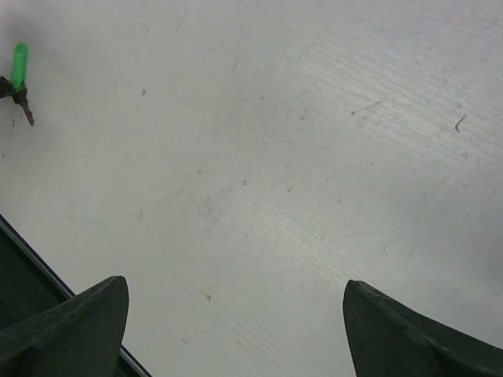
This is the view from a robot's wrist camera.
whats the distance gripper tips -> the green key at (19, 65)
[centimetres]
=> 44.0 cm
